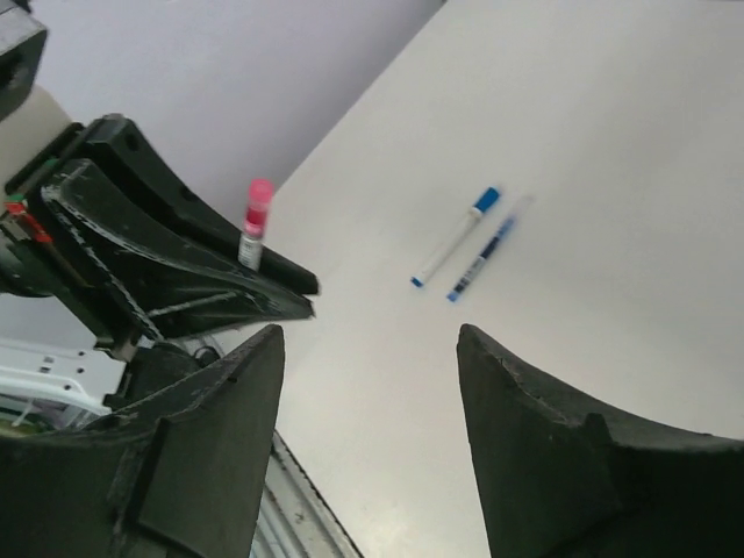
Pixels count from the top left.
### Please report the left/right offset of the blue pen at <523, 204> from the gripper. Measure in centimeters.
Maybe 17.0 centimetres to the right.

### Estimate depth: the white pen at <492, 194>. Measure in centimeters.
The camera is 52.3 centimetres from the white pen at <492, 194>.

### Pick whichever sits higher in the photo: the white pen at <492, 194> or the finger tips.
The white pen at <492, 194> is higher in the photo.

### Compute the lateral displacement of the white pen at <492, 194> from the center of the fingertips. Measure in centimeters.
About 13.8 centimetres to the right, I think.

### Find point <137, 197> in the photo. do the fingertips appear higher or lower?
In the photo, the fingertips appear lower than point <137, 197>.

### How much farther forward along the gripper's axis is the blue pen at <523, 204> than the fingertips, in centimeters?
Still 30.2 centimetres.

